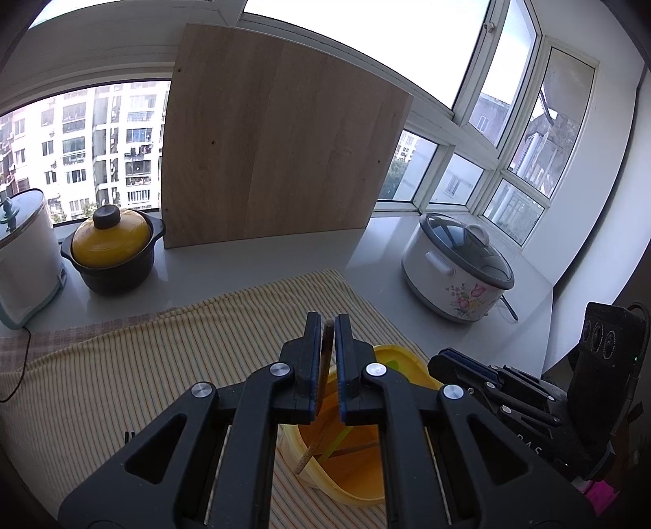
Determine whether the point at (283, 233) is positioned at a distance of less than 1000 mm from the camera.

yep

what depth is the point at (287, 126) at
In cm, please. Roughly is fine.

Its depth is about 42 cm.

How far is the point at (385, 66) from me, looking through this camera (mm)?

Depth: 534 mm.

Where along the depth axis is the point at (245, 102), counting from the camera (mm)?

Roughly 347 mm from the viewpoint.

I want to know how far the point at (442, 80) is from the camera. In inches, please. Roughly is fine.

It's 27 in away.

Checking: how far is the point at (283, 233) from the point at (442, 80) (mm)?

I get 793 mm.

